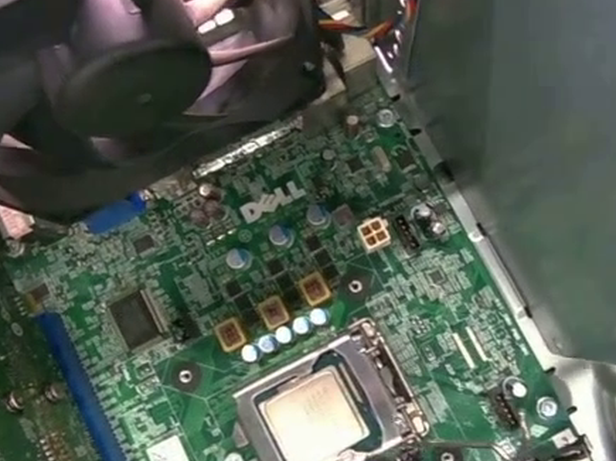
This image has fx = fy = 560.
- d(the surface at (95, 317), the surface at (526, 150)) (centimetres): 17.3
- camera range to the surface at (47, 60) (centimetres): 12.3
- the surface at (538, 320) range from camera (centimetres): 21.6
- the surface at (374, 318) observed depth (centimetres): 22.0
- distance camera to the surface at (272, 84) (centimetres): 17.1
- the surface at (95, 317) depth from viewpoint (centimetres): 22.9
- measured depth of the surface at (526, 150) (centimetres): 15.5
- the surface at (139, 405) depth estimate (centimetres): 22.1
